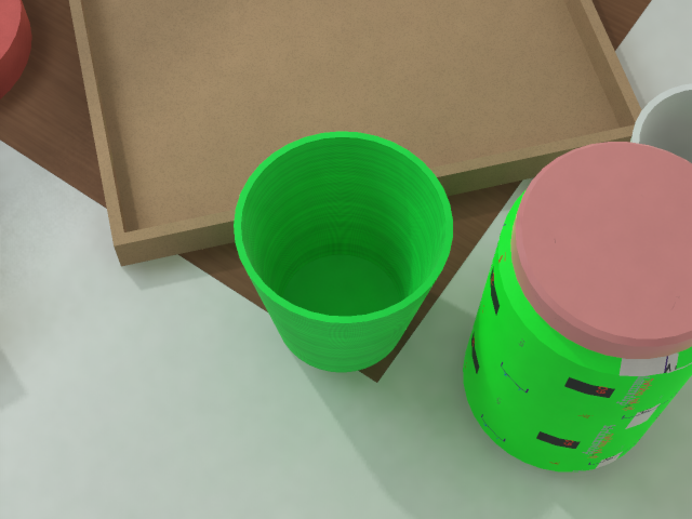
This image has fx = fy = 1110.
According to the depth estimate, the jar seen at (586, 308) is 37.6cm from the camera.
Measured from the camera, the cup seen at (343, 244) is 53.4cm away.
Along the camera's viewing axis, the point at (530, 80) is 59.1cm out.
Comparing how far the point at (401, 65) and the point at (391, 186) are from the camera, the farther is the point at (401, 65).
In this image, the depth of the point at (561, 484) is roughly 49.4cm.
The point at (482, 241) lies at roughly 55.0cm from the camera.
